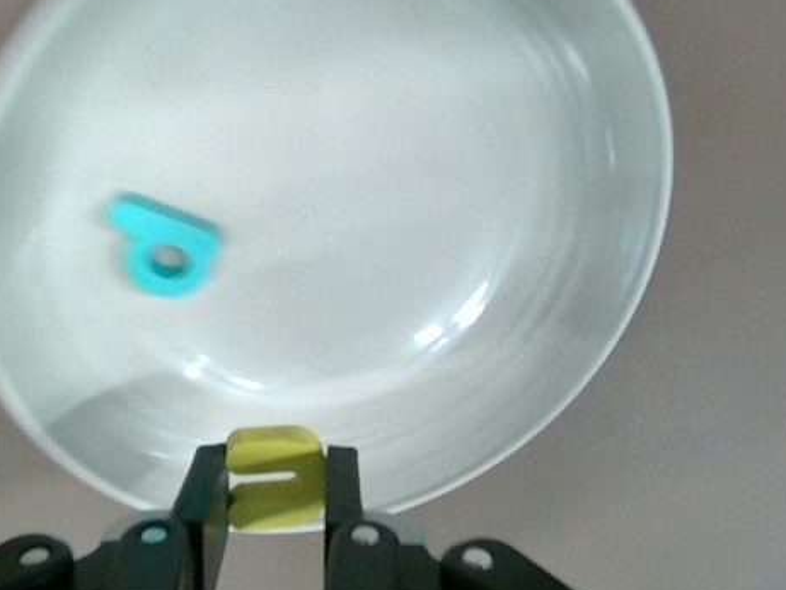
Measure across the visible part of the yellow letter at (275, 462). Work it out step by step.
Real span: about 2.3 cm
Edge pixels: (274, 427), (278, 525)
Span in pixels = sqrt((278 - 274)^2 + (525 - 427)^2) = 98 px
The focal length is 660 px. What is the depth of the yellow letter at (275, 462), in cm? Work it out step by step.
Depth = focal length * real span / span in pixels = 660 * 2.3 / 98 = 15.5 cm
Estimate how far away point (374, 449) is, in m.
0.233
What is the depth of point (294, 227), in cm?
19.5
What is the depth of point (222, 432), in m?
0.220
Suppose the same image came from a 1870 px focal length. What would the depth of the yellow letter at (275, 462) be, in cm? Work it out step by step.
Depth = focal length * real span / span in pixels = 1870 * 2.3 / 98 = 43.9 cm
